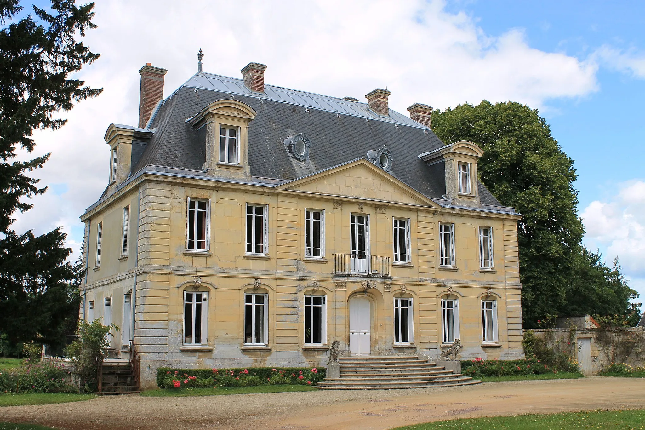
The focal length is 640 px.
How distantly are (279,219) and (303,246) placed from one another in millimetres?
1339

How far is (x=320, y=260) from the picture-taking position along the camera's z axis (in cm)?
2275

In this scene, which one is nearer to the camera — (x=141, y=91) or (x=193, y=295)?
(x=193, y=295)

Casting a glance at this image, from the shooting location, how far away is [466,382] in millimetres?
21922

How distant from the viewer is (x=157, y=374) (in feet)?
62.6

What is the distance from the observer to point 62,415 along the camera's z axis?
13.9m

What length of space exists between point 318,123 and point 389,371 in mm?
10556

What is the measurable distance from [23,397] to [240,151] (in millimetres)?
9881

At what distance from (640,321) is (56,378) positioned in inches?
1878

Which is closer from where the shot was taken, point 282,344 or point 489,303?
point 282,344

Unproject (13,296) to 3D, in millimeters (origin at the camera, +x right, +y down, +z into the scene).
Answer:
(-5454, 1435, 11367)

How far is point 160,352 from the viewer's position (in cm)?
1941

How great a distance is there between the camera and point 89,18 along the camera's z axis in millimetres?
11484

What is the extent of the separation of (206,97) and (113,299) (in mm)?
8226

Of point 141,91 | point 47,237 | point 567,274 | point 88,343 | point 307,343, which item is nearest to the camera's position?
point 47,237

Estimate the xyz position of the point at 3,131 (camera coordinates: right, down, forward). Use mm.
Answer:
(-5114, -1342, 10312)

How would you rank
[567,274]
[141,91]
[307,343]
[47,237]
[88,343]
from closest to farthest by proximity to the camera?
[47,237] < [88,343] < [307,343] < [141,91] < [567,274]

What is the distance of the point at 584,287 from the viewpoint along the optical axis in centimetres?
4481

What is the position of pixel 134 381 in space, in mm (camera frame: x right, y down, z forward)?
(-5583, 4925, 19062)

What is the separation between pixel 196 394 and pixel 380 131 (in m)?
14.6

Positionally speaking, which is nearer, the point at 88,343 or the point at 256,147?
the point at 88,343

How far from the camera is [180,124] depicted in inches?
885

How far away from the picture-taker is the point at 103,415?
13.8 m
